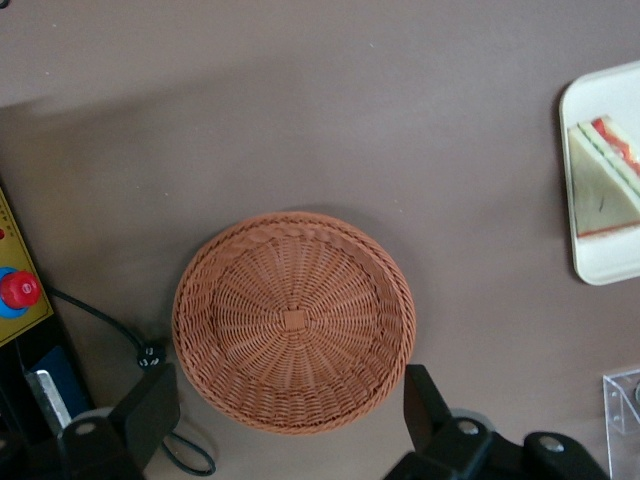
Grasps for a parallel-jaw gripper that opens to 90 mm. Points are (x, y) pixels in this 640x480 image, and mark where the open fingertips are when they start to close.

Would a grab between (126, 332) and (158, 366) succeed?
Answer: Yes

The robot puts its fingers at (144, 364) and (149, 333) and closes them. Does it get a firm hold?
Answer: Yes

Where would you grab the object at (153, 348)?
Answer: [[145, 373], [157, 326]]

